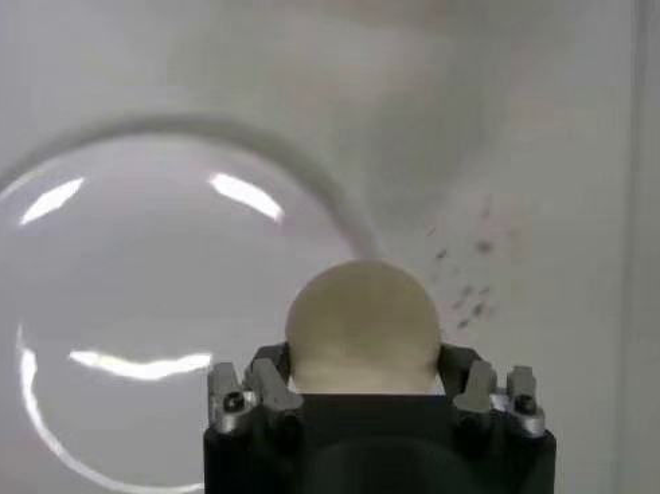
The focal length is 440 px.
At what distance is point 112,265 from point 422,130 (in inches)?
10.78

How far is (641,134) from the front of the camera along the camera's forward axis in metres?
0.411

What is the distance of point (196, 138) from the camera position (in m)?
0.330

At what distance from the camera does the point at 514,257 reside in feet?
1.292

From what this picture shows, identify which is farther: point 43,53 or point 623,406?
point 623,406

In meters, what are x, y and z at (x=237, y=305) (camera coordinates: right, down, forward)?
(-0.074, 0.047, 0.353)

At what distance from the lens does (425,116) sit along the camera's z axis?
37.9 centimetres

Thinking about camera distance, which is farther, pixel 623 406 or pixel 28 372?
pixel 623 406

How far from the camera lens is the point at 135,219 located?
0.337 metres

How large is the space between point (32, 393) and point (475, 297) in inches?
14.15

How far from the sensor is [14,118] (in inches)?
13.00

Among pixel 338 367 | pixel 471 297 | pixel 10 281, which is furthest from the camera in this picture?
pixel 471 297

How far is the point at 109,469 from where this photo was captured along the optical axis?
0.337 m

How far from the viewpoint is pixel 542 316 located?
1.308 ft

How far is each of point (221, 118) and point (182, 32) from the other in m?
0.072

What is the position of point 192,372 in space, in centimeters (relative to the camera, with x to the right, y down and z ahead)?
(-10.7, 9.9, 34.8)

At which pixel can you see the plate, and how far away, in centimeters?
(110, 309), 33.8 centimeters

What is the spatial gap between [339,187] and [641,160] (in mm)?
296
